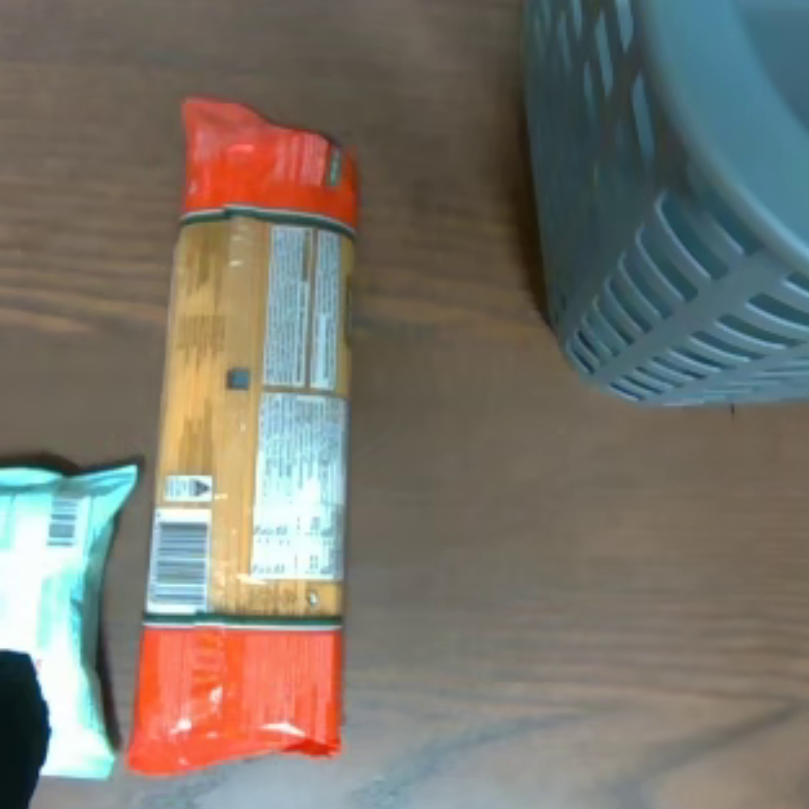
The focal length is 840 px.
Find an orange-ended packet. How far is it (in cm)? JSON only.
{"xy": [241, 634], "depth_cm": 34.7}
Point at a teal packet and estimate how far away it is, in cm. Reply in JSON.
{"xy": [29, 518], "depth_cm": 34.6}
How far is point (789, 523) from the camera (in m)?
0.417
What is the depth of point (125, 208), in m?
0.412
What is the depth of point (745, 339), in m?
0.240
